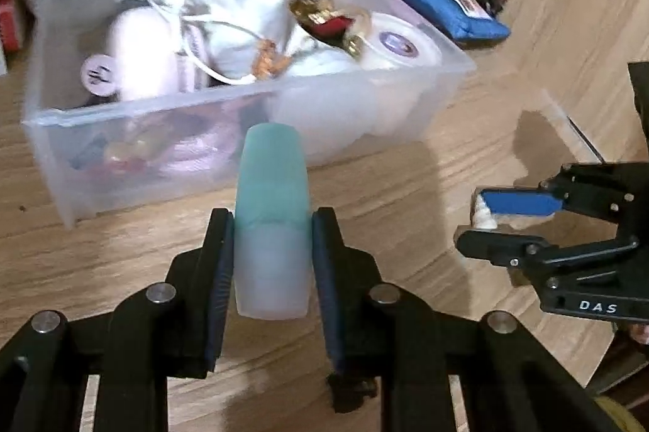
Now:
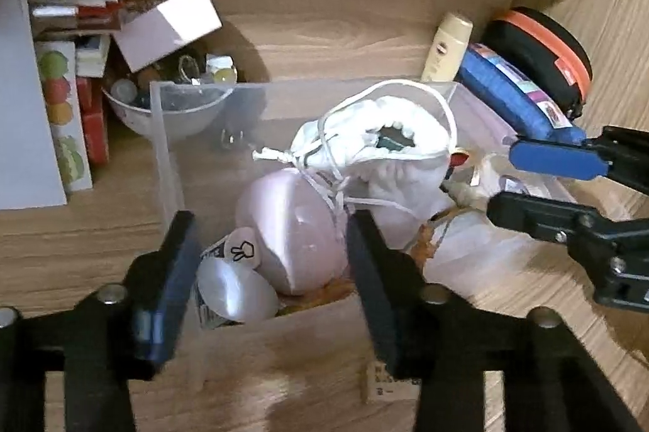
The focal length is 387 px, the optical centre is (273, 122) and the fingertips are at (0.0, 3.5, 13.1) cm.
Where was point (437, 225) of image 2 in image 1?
[297, 58]
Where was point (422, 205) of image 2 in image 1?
[261, 22]
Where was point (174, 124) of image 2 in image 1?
[71, 6]
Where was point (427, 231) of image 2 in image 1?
[277, 54]
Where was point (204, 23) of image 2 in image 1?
out of view
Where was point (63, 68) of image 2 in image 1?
out of view
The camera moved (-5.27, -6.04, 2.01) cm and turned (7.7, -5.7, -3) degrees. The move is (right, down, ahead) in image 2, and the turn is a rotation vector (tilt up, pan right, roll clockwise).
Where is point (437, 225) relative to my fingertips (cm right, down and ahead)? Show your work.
Match in image 1: (297, 58)
Lens distortion: too large to triangulate
Depth by eye: about 18.9 cm
Right of the camera: about 8.8 cm
Down from the camera: about 5.5 cm
Offset = (right, down, depth) - fingertips = (8.8, 5.5, 18.9) - (0.0, 3.5, 13.1) = (8.8, 2.0, 5.8) cm
Would the fingertips close on that exact spot? no
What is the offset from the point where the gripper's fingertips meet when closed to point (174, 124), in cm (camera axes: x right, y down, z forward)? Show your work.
Match in image 1: (71, 6)
Lens distortion: too large to triangulate
Depth by eye: about 25.6 cm
Right of the camera: about -6.7 cm
Down from the camera: about 0.1 cm
Offset = (right, down, depth) - fingertips = (-6.7, 0.1, 25.6) - (0.0, 3.5, 13.1) = (-6.7, -3.4, 12.5) cm
Would the fingertips close on that exact spot? no
